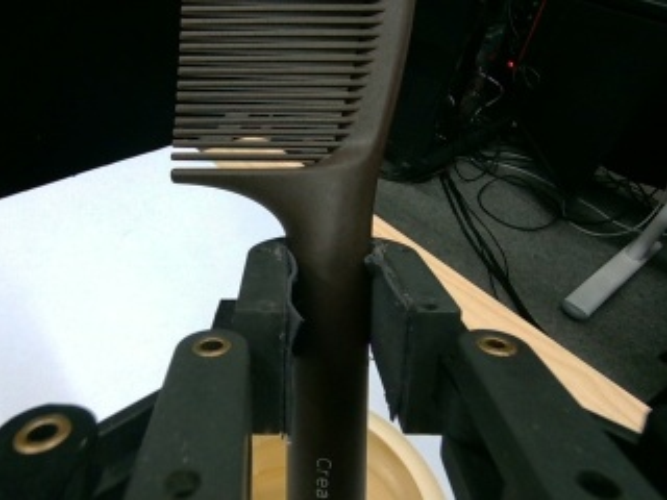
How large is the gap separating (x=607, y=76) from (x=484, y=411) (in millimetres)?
1512

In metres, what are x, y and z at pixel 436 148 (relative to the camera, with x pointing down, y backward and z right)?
(-0.351, -1.613, 0.354)

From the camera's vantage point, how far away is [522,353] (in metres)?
0.07

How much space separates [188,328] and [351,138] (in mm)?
247

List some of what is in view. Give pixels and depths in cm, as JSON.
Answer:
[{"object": "dark comb", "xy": [324, 209], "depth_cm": 8.9}]

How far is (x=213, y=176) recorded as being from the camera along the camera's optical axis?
89mm

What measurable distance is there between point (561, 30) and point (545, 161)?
40.2 centimetres

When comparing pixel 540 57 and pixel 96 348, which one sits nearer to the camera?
pixel 96 348

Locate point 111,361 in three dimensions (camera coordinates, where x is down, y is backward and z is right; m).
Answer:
(0.071, -0.274, -0.140)

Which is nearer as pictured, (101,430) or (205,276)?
(101,430)

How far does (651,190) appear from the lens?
1596 mm

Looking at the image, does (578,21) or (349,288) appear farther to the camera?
(578,21)

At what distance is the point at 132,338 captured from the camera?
288 mm

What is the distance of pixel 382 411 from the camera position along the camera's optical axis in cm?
27.9

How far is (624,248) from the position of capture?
1455 mm

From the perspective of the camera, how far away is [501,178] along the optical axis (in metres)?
1.71

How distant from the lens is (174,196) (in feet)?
1.31

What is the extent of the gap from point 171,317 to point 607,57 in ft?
4.68
